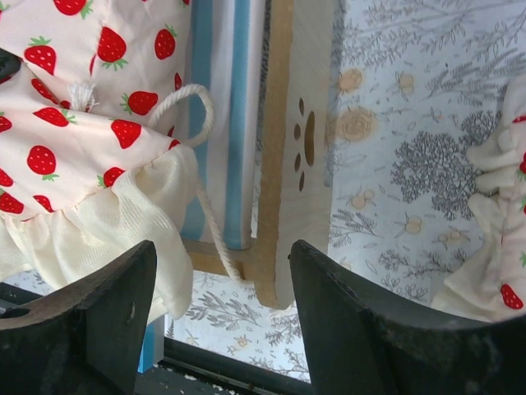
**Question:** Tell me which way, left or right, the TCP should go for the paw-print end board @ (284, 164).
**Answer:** Right.

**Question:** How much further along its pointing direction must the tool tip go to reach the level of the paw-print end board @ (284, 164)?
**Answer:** 5.4 centimetres.

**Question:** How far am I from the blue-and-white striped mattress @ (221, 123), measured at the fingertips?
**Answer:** 12.1 centimetres.

